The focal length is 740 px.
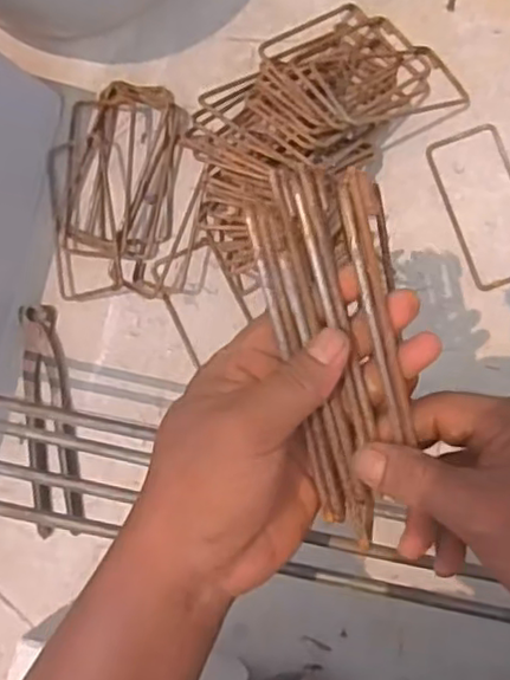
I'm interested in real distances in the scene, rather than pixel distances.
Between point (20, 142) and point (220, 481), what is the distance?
0.561 m

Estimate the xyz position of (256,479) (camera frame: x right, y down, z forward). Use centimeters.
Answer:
(0.2, 5.4, 28.3)

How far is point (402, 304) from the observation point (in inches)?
12.58

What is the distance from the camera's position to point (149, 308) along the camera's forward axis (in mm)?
778

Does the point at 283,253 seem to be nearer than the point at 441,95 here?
Yes

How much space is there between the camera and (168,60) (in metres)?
0.790

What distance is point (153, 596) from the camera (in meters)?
0.288

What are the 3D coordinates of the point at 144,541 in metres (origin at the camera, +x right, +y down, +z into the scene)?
(-0.041, 0.079, 0.294)

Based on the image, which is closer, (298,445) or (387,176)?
(298,445)

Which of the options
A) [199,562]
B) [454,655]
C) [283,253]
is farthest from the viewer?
[454,655]

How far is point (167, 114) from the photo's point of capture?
2.508 feet

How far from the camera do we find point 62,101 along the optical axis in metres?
0.808

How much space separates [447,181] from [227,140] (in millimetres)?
224

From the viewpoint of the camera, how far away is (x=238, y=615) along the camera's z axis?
786 mm

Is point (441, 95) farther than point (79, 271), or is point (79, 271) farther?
point (79, 271)

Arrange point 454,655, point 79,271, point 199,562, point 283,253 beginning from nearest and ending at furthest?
point 199,562
point 283,253
point 454,655
point 79,271

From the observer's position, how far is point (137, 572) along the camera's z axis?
29.2 centimetres

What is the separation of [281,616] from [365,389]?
49.9 cm

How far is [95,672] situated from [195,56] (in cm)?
64.4

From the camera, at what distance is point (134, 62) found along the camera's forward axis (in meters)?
0.794

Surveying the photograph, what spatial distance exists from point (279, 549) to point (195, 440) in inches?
2.47

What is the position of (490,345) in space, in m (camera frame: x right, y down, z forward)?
(0.233, 0.006, 0.704)

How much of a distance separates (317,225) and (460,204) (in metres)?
0.446
